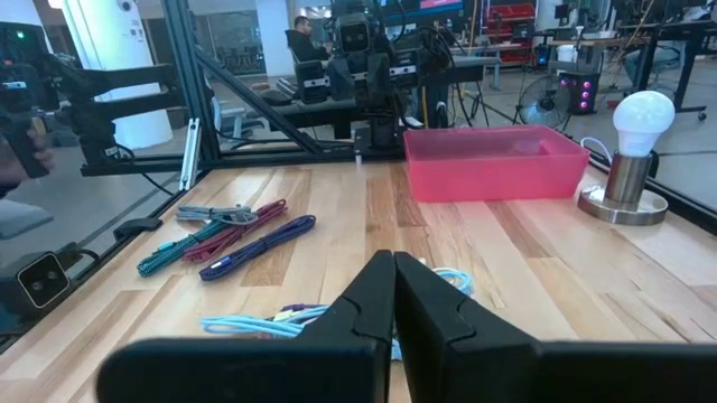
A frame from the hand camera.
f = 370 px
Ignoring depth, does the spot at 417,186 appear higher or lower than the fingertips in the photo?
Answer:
higher
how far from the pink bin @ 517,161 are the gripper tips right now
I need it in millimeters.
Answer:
roughly 437 millimeters
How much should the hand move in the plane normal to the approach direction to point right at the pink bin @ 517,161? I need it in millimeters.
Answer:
right: 201 millimeters and down: 62 millimeters
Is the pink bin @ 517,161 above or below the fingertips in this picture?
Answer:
above
